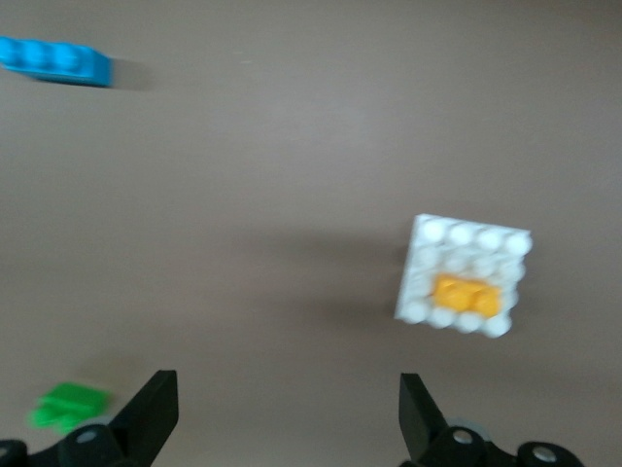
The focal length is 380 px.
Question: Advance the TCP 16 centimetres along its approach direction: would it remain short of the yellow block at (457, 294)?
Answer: Yes.

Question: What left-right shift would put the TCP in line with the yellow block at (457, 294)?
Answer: 6.5 inches to the right.

